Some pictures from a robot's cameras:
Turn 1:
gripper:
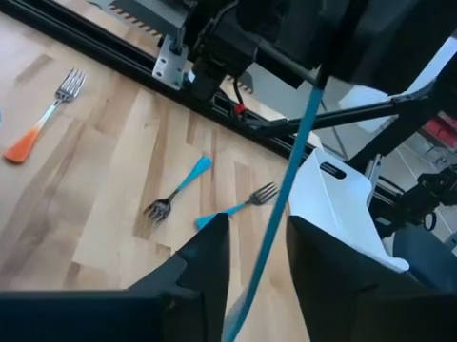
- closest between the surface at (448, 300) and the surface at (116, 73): surface at (448, 300)
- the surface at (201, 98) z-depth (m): 0.53
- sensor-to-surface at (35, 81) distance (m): 0.37
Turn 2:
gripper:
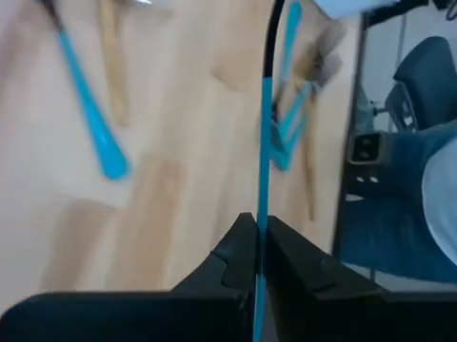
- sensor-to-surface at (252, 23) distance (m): 0.33
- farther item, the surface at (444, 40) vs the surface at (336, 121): surface at (444, 40)
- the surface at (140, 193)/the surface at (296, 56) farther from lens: surface at (296, 56)
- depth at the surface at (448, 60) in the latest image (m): 1.45
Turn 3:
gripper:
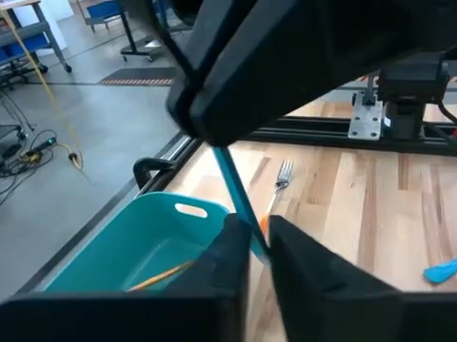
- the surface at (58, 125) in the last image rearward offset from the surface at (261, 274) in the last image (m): 2.91
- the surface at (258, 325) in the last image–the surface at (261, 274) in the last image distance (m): 0.06
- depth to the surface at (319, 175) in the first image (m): 0.46
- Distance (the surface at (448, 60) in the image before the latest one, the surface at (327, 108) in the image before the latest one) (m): 1.46
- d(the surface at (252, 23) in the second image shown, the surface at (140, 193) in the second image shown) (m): 0.22
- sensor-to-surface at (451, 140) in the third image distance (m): 0.47
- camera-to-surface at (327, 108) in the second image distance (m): 0.41
